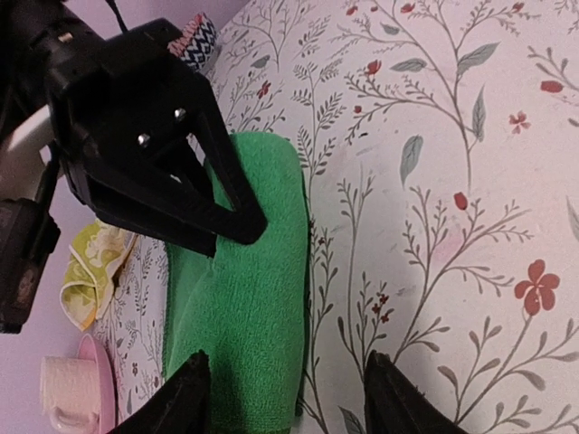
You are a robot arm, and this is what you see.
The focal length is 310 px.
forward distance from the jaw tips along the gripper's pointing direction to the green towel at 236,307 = 1.1 in
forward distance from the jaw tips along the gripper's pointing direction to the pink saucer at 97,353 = 5.6 in
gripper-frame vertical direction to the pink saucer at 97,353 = Down
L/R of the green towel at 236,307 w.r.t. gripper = Left
